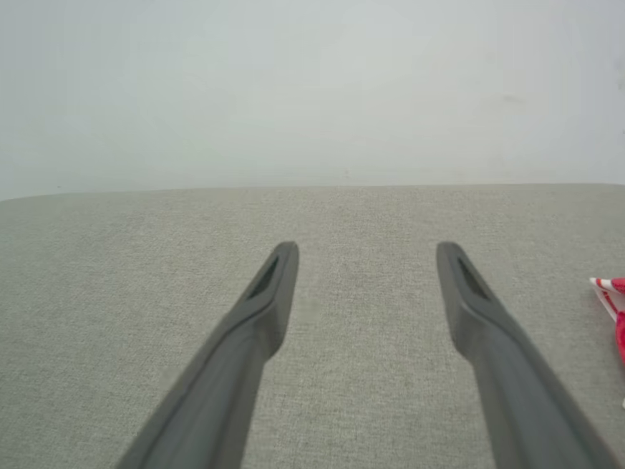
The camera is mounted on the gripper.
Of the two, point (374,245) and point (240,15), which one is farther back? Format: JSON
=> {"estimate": "point (240,15)"}
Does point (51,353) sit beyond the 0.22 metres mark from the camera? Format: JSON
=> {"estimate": true}
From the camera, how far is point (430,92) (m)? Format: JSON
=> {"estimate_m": 0.515}
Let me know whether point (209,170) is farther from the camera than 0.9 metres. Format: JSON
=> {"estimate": false}
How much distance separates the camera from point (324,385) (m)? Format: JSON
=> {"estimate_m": 0.229}
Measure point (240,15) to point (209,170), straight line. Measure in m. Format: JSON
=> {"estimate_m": 0.272}
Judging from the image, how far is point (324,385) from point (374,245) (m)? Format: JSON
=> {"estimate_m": 0.150}
